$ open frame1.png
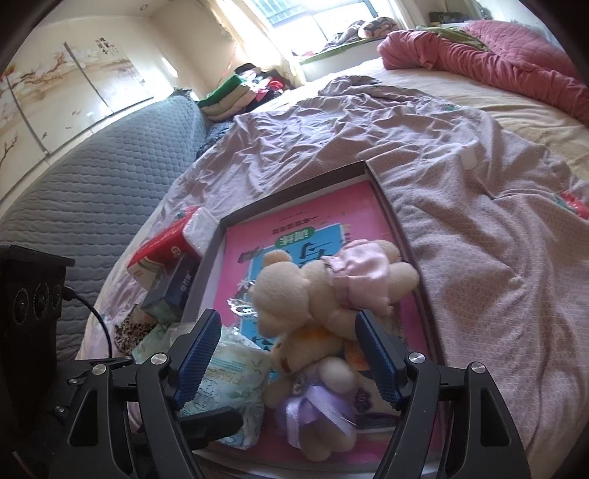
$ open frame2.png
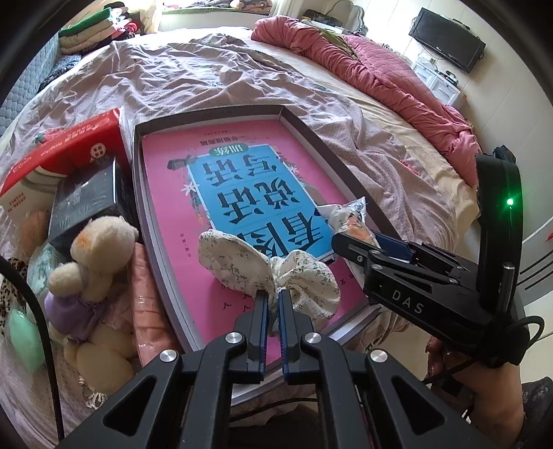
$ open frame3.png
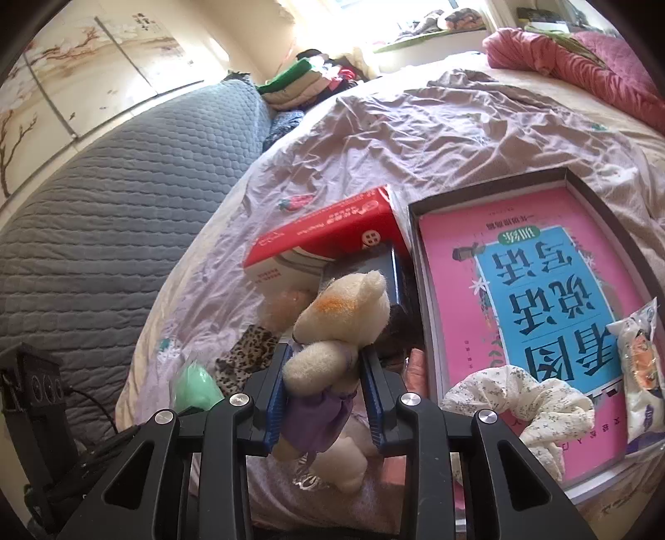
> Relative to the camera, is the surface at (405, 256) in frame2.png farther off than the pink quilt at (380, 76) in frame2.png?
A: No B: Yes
A
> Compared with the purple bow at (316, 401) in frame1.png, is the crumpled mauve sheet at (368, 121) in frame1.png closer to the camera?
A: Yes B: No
B
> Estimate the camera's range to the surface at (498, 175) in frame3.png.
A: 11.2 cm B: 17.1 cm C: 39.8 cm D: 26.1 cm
D
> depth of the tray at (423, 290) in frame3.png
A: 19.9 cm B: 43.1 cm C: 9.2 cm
A
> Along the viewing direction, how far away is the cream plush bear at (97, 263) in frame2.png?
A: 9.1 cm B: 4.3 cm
A
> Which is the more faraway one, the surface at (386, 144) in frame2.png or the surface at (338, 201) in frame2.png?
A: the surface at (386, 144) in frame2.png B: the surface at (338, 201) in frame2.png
A
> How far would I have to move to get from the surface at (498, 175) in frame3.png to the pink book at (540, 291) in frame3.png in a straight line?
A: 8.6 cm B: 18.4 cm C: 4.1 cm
B
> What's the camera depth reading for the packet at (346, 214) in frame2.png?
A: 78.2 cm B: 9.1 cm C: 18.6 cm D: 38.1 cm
C
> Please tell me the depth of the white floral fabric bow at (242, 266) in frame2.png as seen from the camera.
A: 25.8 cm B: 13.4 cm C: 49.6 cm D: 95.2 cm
B
